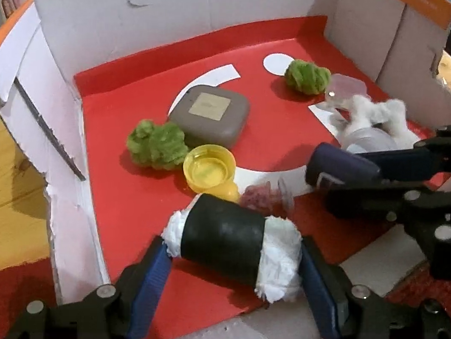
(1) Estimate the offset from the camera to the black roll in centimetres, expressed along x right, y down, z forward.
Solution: (-0.5, 2.6, 10.4)
